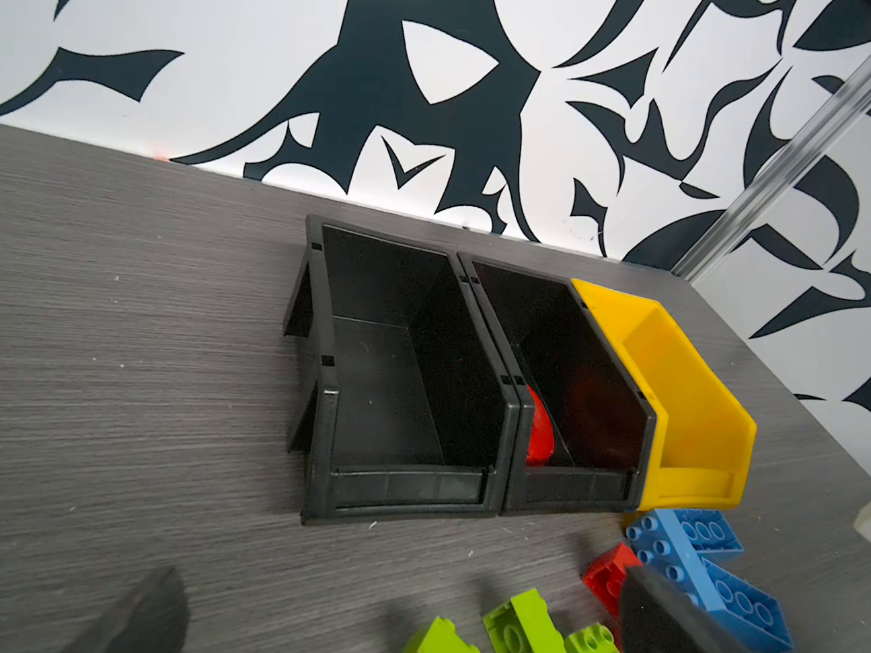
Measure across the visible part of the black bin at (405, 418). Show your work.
Actual size ≈ 19.2 cm
Edges: (396, 238), (406, 516)
Size in the image = √((406 − 396)² + (516 − 238)²) = 278 px
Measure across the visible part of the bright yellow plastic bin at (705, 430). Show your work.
Actual size ≈ 19.0 cm
Edges: (648, 299), (709, 508)
Size in the image = √((709 − 648)² + (508 − 299)²) = 218 px
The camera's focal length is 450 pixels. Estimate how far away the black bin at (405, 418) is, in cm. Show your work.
Distance = focal length × actual size / size in the image = 450 × 19.2 / 278 = 31.1 cm
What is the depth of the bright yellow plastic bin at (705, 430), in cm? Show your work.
Distance = focal length × actual size / size in the image = 450 × 19.0 / 218 = 39.2 cm
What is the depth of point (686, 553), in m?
0.307
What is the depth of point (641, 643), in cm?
8.9
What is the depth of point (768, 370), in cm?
67.9
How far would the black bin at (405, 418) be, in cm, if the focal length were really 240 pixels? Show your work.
Distance = focal length × actual size / size in the image = 240 × 19.2 / 278 = 16.6 cm
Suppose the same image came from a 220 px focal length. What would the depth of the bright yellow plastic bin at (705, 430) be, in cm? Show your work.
Distance = focal length × actual size / size in the image = 220 × 19.0 / 218 = 19.2 cm
